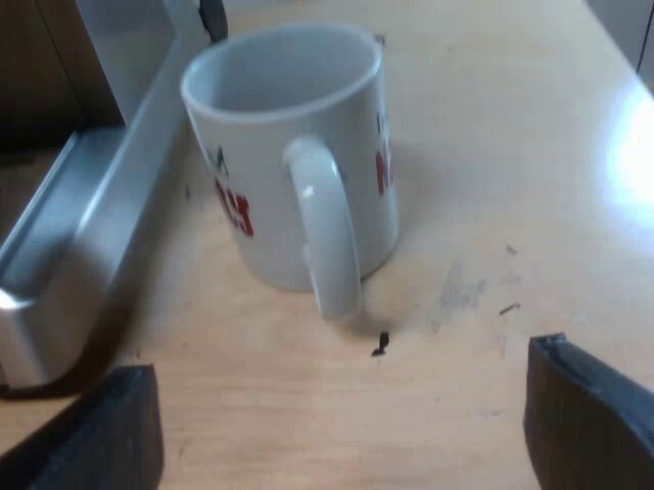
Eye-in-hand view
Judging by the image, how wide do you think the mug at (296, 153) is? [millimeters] 75 millimeters wide.
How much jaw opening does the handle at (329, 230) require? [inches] About 0.7 inches.
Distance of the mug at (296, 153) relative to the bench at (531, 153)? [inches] Looks like 6.6 inches.
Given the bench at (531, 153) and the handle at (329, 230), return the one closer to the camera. The handle is closest.
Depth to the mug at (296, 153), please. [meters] Approximately 0.226 meters.
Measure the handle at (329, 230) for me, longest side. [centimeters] Looks like 6.9 centimeters.
